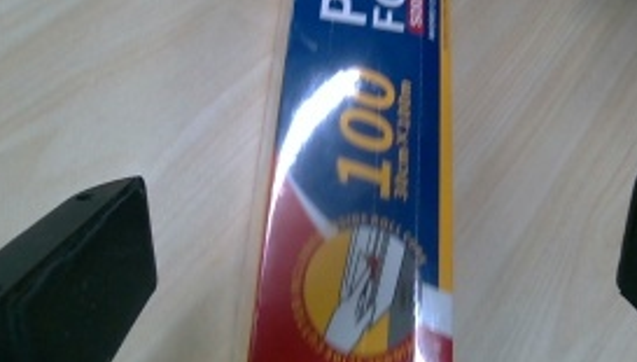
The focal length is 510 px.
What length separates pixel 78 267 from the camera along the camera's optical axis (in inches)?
2.81

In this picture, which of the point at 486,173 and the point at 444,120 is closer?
the point at 444,120

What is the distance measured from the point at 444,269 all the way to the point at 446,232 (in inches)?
0.40

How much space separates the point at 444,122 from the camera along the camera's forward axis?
146 mm

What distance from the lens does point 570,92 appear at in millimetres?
228

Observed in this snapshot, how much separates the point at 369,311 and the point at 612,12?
0.217 m

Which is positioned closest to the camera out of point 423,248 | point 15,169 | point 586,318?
point 423,248

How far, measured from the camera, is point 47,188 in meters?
0.165

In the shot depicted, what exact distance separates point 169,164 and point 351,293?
84 millimetres

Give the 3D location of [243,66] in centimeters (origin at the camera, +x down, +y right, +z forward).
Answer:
(-4.4, -2.8, 19.2)

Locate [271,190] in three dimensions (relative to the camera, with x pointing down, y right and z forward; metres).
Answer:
(0.002, -0.012, 0.131)

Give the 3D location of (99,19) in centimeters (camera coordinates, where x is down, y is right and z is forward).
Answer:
(-5.9, -7.9, 18.4)

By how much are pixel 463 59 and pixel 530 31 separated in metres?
0.042

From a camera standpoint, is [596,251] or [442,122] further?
[596,251]

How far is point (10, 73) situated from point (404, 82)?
131mm

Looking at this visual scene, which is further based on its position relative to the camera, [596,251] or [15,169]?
[596,251]

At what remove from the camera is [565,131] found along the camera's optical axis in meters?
0.221

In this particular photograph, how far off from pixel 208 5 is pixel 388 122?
0.097 metres

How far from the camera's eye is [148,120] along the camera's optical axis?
7.04 inches

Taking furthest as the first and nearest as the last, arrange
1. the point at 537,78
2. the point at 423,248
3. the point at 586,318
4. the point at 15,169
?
the point at 537,78 > the point at 586,318 > the point at 15,169 > the point at 423,248

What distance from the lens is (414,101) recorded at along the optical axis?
5.73 inches

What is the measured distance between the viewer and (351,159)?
5.41 inches

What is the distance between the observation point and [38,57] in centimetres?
17.5
